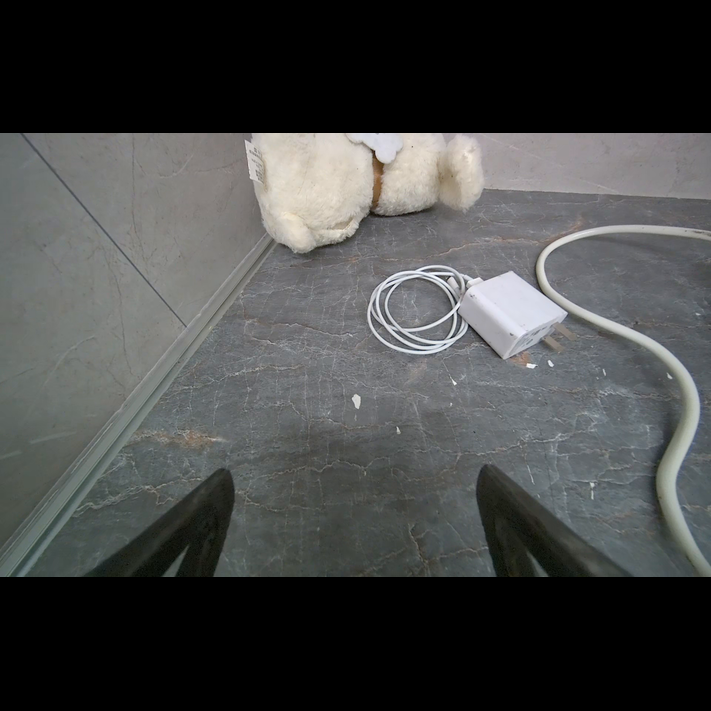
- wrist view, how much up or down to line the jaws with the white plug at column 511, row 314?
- Up: 2.6 cm
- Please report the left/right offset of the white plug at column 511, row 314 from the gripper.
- Right: 11.1 cm
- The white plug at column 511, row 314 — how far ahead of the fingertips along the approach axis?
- ~10.2 cm
